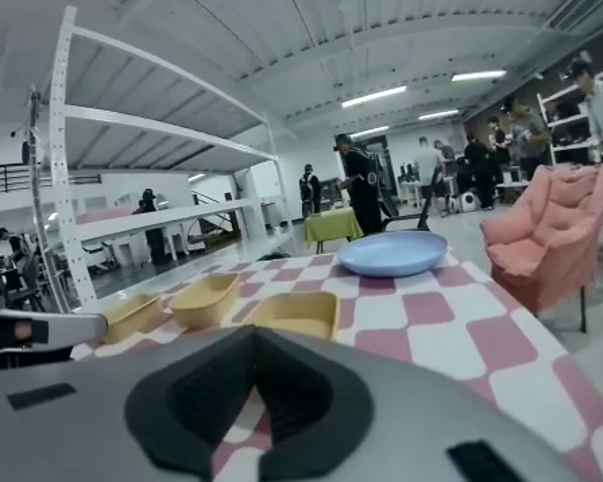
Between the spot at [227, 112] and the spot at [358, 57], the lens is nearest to the spot at [227, 112].
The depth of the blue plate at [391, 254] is 0.50 m.
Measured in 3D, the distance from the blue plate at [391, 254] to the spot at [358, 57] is 3.59 m.
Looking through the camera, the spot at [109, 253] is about 3.46 m away.
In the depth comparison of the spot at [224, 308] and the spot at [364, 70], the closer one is the spot at [224, 308].
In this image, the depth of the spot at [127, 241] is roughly 3.33 m.
